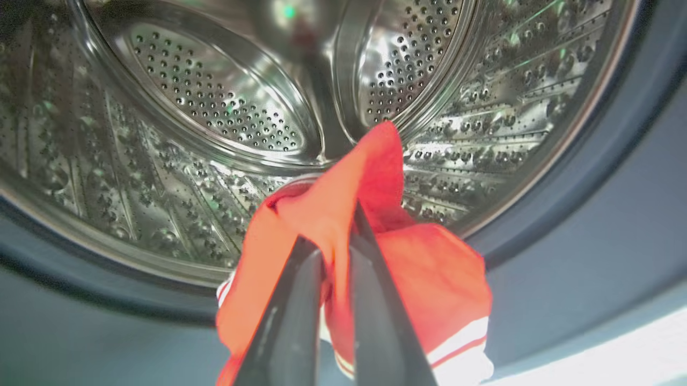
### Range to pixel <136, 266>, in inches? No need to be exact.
7 in

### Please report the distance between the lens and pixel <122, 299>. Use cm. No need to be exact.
15 cm

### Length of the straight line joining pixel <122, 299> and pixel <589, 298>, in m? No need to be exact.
0.26 m

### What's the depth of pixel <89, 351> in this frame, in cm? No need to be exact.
12 cm

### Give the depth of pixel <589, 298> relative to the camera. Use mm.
132 mm

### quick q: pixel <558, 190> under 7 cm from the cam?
No

